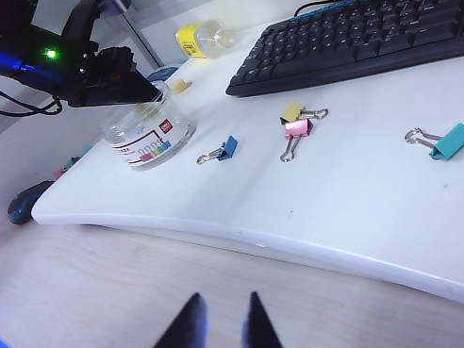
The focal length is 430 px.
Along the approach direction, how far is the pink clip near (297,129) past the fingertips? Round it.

28 cm

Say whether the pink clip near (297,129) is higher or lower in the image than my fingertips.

higher

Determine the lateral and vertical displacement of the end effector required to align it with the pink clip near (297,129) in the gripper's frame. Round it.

3 cm right, then 13 cm down

